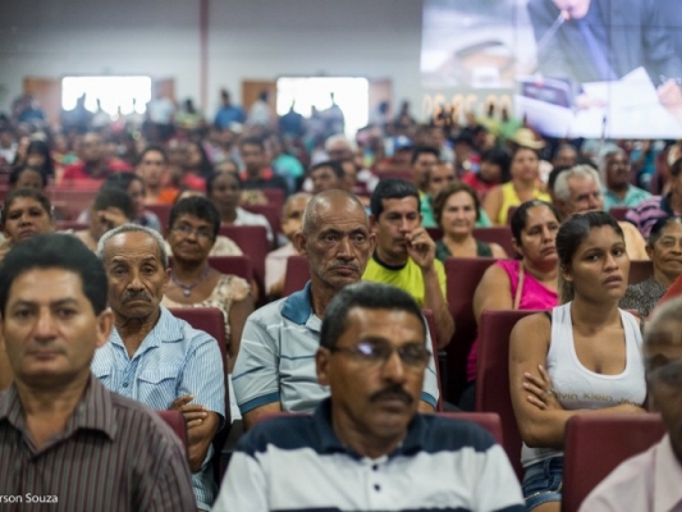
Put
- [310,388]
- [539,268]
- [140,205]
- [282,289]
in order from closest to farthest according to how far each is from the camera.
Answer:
1. [310,388]
2. [539,268]
3. [282,289]
4. [140,205]

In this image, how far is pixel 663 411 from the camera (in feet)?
5.69

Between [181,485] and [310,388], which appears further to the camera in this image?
[310,388]

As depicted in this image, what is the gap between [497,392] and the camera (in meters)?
2.84

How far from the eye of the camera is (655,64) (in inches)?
243

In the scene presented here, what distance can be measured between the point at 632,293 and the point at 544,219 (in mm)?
400

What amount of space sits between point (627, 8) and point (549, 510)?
14.5 ft

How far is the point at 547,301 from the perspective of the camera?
3.65 metres

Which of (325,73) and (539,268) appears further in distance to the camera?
(325,73)

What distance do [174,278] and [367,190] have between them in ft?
17.9

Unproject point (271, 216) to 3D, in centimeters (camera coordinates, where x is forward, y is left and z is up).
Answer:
(646, 42, 24)

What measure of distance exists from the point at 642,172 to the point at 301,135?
7764 millimetres

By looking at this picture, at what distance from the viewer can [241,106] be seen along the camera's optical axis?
1644 cm

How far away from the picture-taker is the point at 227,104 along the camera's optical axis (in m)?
15.6

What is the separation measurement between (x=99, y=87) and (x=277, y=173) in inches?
314

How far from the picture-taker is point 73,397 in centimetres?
183

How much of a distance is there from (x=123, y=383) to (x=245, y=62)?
1477cm

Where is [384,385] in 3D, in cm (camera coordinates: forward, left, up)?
(175, -7, -21)

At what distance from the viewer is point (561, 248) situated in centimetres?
286

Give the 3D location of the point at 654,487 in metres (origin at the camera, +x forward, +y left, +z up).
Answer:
(1.70, -0.50, -0.37)

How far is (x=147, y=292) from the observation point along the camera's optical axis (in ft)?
9.03

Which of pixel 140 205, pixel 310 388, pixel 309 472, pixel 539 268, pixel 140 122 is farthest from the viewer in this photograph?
pixel 140 122

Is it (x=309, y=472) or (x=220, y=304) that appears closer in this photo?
(x=309, y=472)
